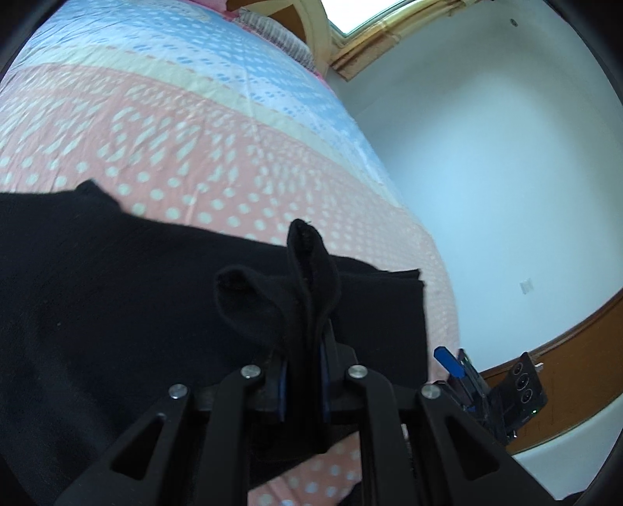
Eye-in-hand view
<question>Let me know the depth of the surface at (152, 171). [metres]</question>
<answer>0.138 m</answer>
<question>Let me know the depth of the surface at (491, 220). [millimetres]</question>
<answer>1229 mm</answer>
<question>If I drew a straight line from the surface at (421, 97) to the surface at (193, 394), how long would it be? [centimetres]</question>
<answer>231.7 cm</answer>
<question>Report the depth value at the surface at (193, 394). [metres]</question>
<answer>0.070 m</answer>
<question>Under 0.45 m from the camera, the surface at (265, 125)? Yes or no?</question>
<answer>yes</answer>
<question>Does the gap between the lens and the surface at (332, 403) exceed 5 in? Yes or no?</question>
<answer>no</answer>
